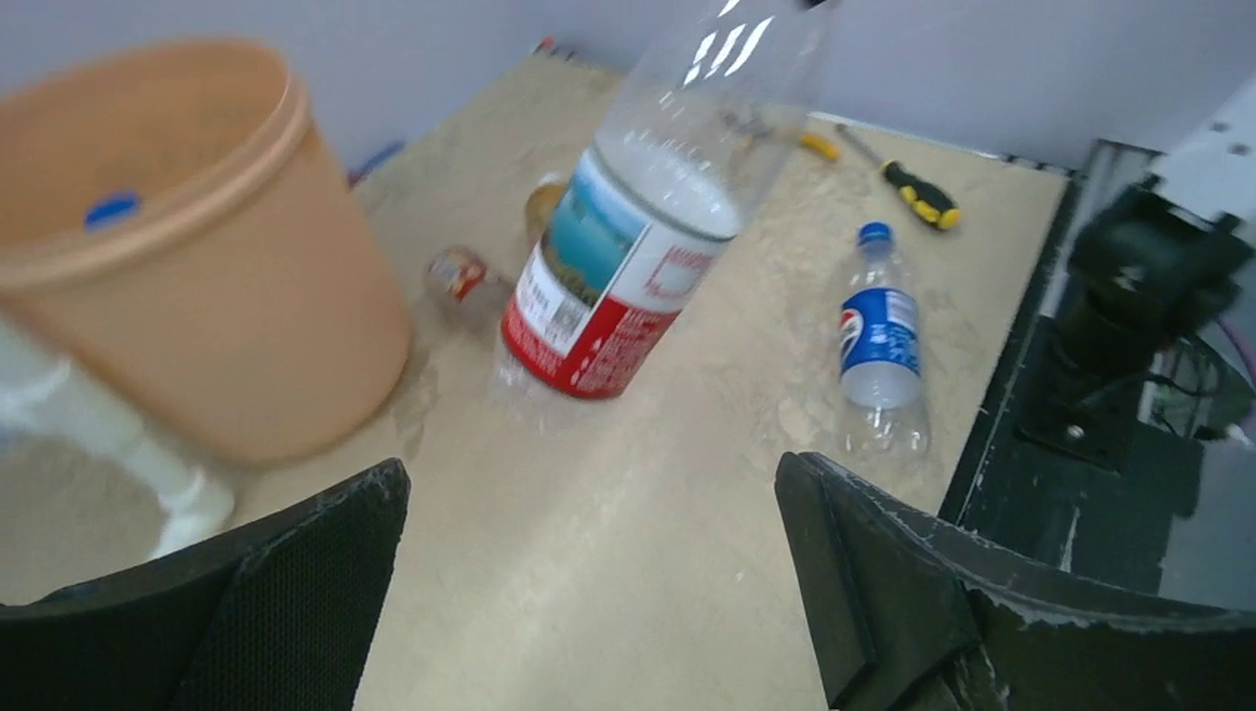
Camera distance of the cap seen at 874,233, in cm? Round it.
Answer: Roughly 55 cm
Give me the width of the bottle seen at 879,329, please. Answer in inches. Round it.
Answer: Roughly 2 in
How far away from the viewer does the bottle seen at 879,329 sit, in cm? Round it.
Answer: Roughly 46 cm
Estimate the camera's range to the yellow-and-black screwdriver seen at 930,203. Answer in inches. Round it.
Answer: Roughly 23 in
